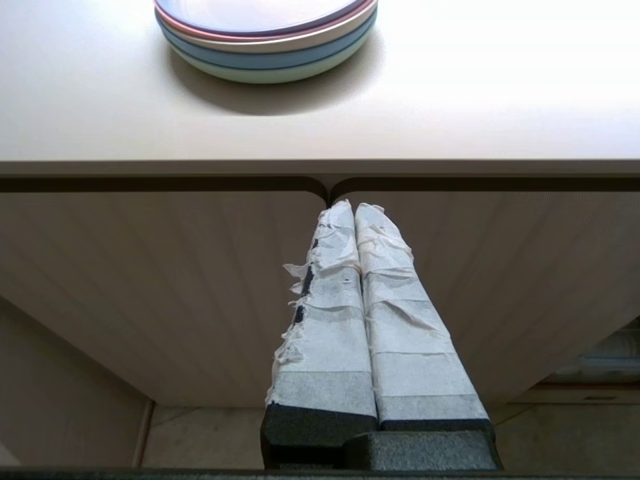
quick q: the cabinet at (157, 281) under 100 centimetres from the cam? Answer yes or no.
Yes
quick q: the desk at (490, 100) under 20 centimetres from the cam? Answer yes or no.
No
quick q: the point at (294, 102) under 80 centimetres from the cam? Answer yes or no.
Yes
